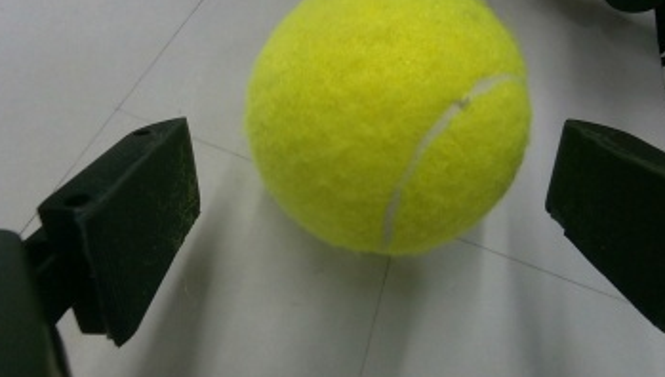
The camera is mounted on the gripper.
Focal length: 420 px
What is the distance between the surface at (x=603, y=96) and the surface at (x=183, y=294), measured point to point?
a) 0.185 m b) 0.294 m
a

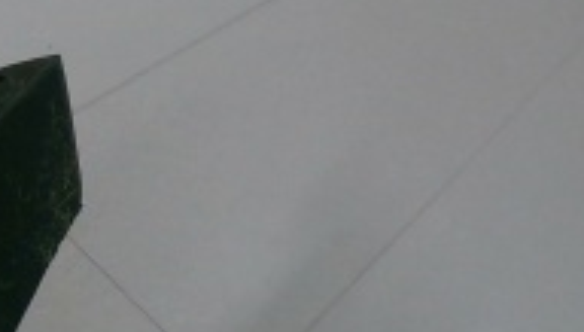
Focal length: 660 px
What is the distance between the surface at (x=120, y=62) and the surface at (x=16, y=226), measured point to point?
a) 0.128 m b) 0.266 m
a

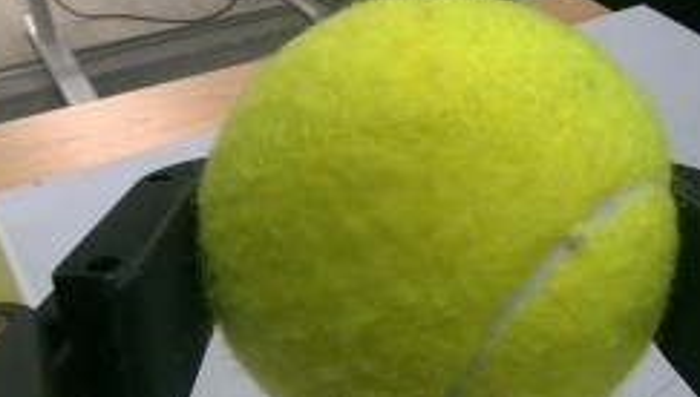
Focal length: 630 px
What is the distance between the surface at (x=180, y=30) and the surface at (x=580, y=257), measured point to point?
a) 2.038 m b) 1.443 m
a

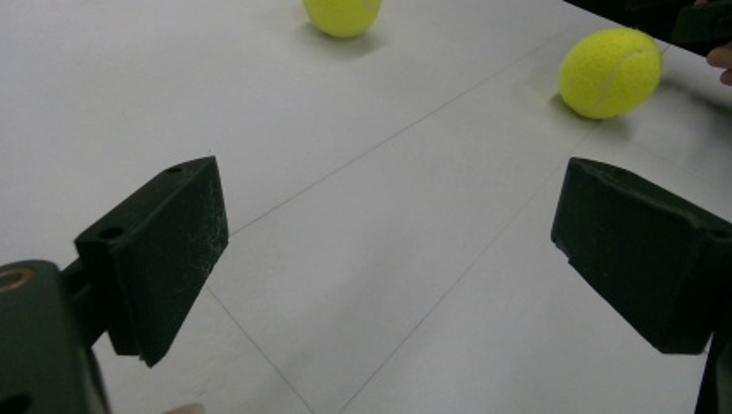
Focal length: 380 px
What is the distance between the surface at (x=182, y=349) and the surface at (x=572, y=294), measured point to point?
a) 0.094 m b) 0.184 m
b

